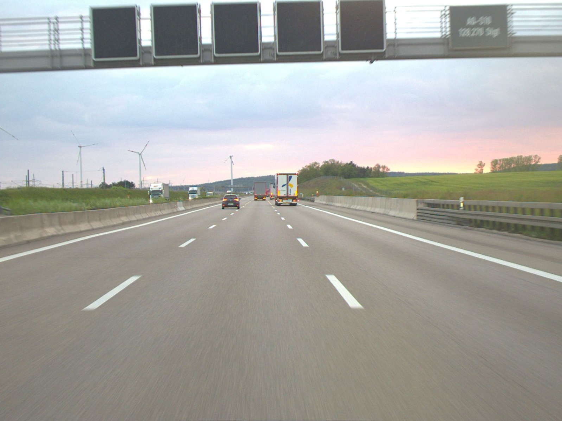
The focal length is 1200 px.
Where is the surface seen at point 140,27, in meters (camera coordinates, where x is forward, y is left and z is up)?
(36.07, 4.22, 5.45)

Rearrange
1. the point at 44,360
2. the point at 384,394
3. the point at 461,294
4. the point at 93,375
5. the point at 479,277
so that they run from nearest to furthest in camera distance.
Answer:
the point at 384,394 → the point at 93,375 → the point at 44,360 → the point at 461,294 → the point at 479,277

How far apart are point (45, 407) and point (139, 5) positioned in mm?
28071

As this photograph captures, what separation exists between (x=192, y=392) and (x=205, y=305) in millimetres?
7912

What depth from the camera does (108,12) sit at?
3590cm

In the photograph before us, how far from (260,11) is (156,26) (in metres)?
3.39

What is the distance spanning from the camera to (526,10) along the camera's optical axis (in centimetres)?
3627

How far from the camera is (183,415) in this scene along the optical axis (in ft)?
28.7

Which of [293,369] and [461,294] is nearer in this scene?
[293,369]

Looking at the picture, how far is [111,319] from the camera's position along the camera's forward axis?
15575 mm

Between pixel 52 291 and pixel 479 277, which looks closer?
pixel 52 291

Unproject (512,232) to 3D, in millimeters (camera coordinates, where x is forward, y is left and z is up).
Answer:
(45159, -8675, -832)

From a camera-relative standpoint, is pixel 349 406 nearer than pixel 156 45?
Yes

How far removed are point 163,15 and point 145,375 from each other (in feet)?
87.0

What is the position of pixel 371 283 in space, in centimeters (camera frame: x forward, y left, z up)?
(2200, -166, -134)

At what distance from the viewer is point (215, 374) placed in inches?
426

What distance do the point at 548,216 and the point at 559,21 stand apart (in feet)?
33.8

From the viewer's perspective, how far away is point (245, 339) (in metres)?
13.6

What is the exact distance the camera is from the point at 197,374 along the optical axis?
10874mm

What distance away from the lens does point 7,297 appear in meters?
19.1

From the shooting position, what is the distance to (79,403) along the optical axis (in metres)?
9.26

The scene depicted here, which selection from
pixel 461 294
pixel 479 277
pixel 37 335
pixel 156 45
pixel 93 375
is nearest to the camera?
pixel 93 375

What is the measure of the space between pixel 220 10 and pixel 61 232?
33.2ft
